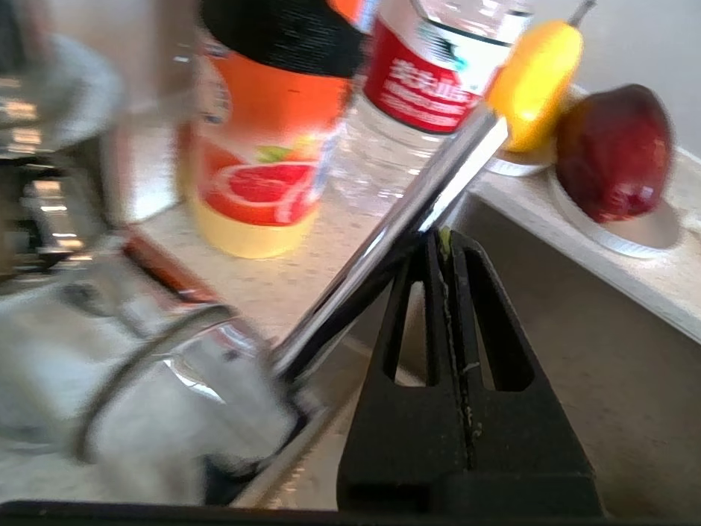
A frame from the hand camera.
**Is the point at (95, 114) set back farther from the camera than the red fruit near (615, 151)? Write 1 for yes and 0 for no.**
0

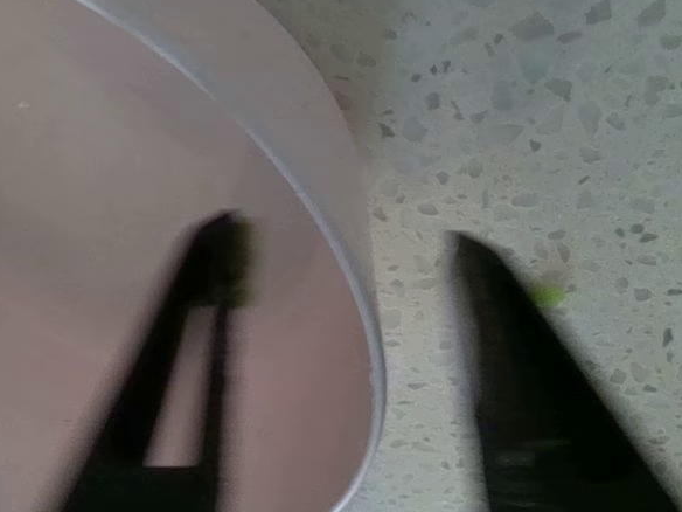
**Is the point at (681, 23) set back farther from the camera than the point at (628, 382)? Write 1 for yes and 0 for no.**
0

